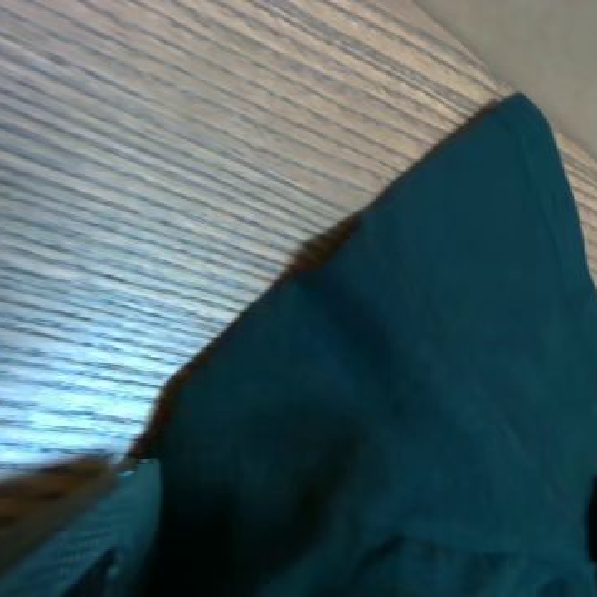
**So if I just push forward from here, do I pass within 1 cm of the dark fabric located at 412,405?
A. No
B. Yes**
A. No

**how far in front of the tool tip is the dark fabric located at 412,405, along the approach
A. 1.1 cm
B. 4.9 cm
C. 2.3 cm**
B. 4.9 cm

